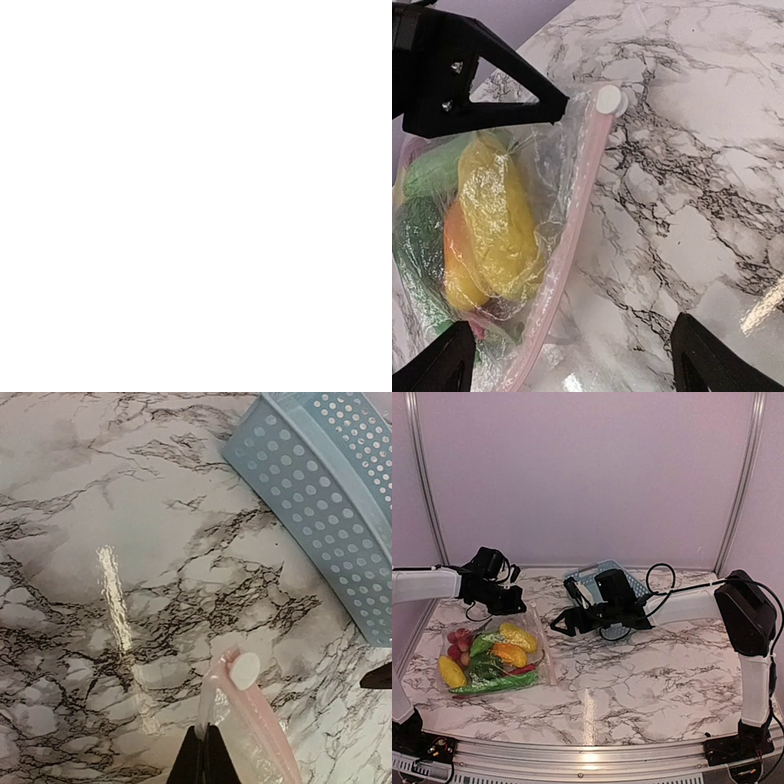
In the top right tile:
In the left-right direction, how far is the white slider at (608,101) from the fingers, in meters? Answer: right by 0.019
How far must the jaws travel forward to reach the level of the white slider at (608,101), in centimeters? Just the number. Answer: 8.4
